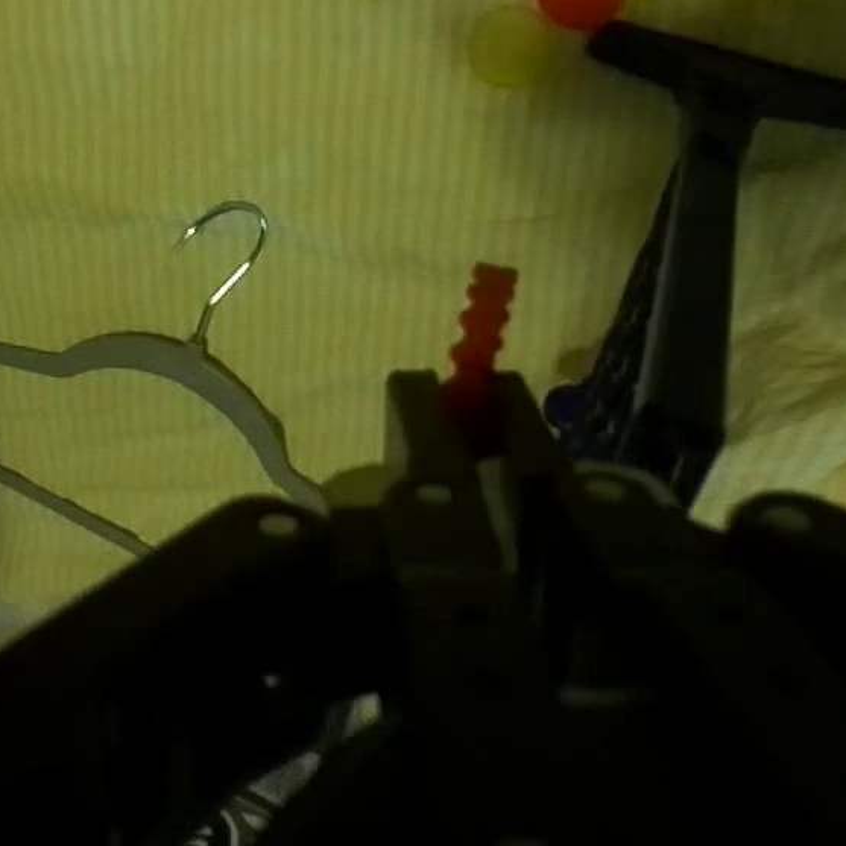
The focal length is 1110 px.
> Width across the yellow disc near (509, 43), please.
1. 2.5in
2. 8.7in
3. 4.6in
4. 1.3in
4.
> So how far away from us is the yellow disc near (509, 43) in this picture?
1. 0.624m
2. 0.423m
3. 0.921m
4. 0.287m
2.
